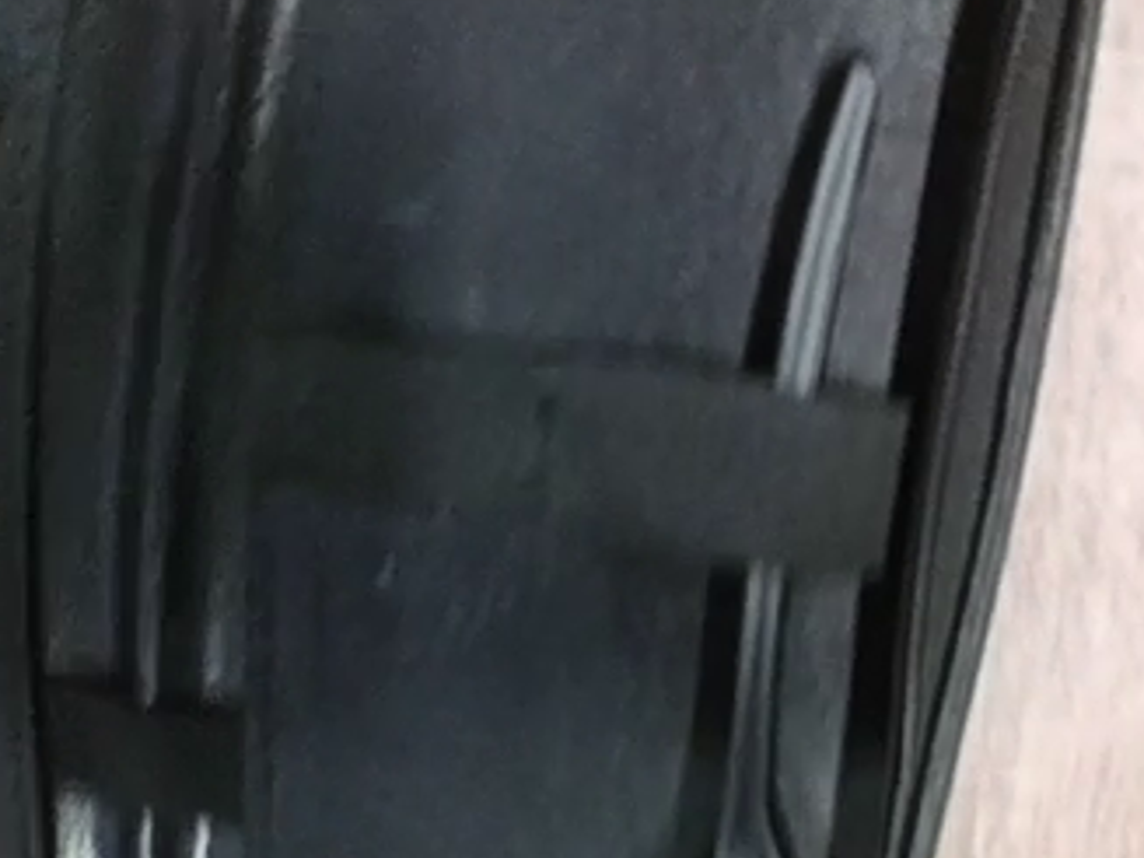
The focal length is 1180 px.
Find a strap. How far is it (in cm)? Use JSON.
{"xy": [690, 464], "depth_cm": 12.4}
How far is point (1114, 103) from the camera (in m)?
0.126
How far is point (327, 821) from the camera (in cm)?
14.7
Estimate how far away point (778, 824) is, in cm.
13.8
